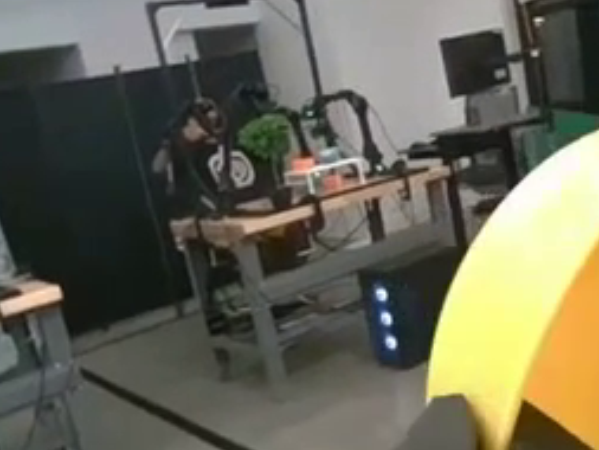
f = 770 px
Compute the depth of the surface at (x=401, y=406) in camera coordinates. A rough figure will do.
roughly 324cm
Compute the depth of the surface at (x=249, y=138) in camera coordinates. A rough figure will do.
roughly 384cm
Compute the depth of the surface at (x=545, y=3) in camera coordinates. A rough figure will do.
roughly 537cm
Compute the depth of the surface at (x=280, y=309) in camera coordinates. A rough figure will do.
roughly 431cm
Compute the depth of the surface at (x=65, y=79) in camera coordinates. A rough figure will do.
roughly 526cm
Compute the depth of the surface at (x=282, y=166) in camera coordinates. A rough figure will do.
roughly 392cm
